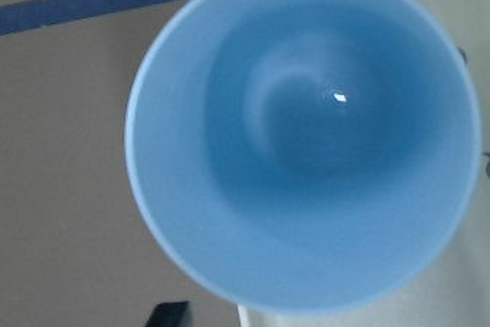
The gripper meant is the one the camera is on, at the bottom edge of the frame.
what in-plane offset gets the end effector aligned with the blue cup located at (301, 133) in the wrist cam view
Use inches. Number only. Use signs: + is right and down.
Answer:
(-1.0, -1.2)
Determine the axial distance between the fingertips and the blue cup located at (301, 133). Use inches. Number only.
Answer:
2.4
